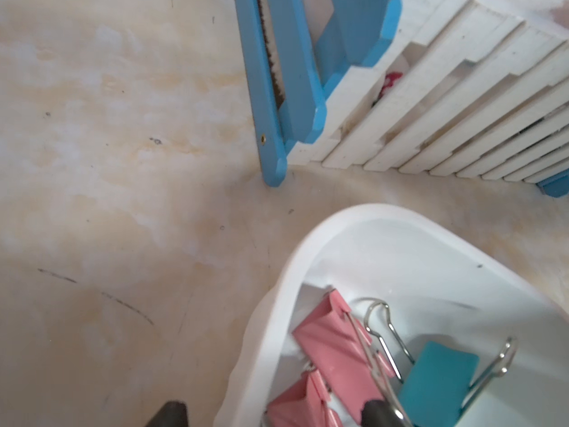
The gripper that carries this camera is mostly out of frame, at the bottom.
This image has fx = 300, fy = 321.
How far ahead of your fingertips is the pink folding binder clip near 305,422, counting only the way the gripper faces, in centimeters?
Approximately 1.7 cm

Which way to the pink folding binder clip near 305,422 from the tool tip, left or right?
Right

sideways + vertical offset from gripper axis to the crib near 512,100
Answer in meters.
Right by 0.129 m, up by 0.080 m

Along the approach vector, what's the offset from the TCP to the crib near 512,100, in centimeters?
Approximately 11.4 cm

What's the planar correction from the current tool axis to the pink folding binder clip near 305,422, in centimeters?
Right by 1.4 cm, down by 2.6 cm

